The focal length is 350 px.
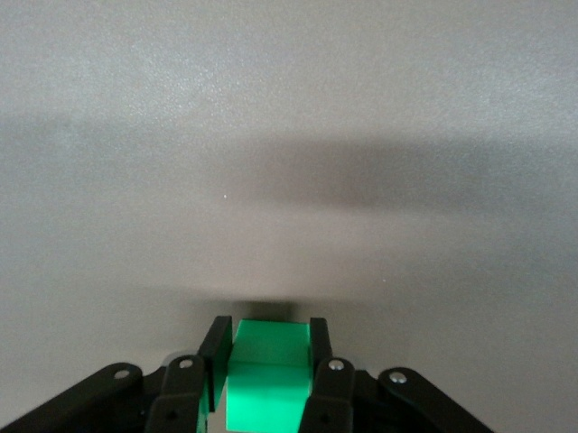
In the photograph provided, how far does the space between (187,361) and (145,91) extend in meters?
0.109

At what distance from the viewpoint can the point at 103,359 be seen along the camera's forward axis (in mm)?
179

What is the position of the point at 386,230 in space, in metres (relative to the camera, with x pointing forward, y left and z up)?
(0.156, -0.042, -0.005)

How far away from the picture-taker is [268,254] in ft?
0.529

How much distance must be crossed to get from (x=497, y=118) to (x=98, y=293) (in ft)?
0.646

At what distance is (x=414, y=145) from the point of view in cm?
14.7

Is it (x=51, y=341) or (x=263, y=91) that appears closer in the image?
(x=263, y=91)

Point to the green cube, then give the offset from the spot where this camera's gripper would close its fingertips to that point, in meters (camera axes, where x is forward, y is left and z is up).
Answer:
(268, 373), offset (-0.022, -0.001, 0.000)

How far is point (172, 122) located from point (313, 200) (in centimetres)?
6.9

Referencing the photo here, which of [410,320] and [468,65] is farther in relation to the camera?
[410,320]

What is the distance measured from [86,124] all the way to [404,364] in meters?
0.185

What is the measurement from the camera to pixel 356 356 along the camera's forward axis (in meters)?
0.172

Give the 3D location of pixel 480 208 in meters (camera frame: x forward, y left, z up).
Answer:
(0.152, -0.082, 0.005)

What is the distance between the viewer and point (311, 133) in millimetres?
147

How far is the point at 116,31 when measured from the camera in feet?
0.463

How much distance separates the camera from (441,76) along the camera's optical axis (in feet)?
0.458

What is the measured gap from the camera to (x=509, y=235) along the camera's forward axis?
0.154 meters
